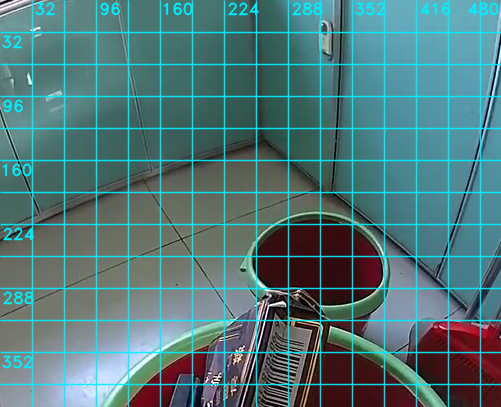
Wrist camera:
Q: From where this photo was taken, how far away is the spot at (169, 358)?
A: 24.4 centimetres
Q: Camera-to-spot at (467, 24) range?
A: 58.8 centimetres
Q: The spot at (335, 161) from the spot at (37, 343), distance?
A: 92.6 centimetres
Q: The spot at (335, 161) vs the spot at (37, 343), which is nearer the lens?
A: the spot at (37, 343)
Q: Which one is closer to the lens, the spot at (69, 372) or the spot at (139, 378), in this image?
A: the spot at (139, 378)
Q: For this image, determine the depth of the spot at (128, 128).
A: 121.0 centimetres
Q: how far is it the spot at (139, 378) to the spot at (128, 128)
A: 108.9 centimetres
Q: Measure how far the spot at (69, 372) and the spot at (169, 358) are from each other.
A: 66.2 centimetres
